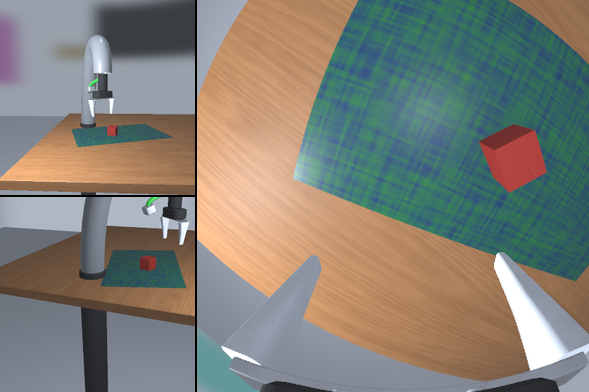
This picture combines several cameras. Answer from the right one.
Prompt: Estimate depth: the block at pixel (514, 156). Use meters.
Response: Approximately 0.161 m

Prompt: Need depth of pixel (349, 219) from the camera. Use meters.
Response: Approximately 0.237 m

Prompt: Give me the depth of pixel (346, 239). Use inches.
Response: Approximately 9.8 in

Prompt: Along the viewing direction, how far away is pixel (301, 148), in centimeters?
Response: Approximately 20.8 cm

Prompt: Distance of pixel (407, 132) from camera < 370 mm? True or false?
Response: True

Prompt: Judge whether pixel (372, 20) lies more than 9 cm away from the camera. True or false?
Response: True

